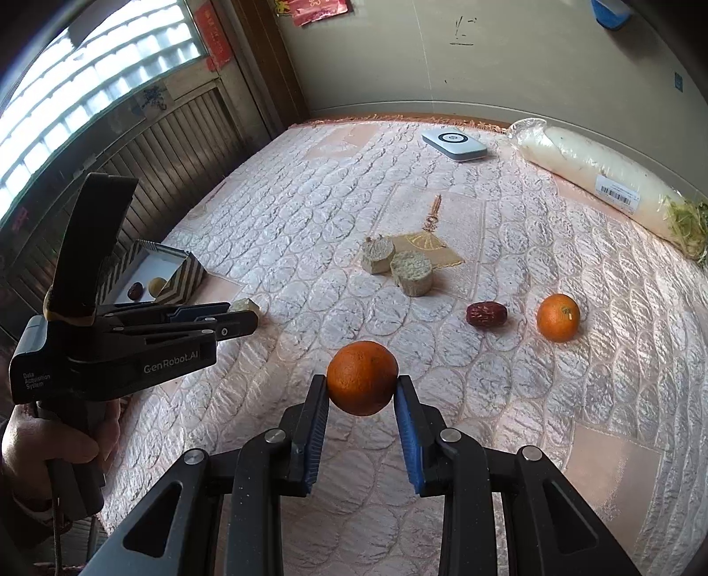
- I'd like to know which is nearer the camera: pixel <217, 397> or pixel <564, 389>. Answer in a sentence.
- It's pixel <564, 389>.
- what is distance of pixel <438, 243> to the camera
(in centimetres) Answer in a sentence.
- Its depth is about 22.7 cm.
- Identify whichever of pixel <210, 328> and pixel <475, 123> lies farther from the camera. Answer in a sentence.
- Pixel <475, 123> is the farther one.
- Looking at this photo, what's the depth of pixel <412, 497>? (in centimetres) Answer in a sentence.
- I'd estimate 12.8 cm.
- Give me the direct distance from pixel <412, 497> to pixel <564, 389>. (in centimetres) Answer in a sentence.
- I get 11.9 cm.
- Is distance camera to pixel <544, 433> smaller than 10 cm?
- No
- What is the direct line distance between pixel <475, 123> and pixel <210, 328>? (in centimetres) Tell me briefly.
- Best guess: 51.4 cm.
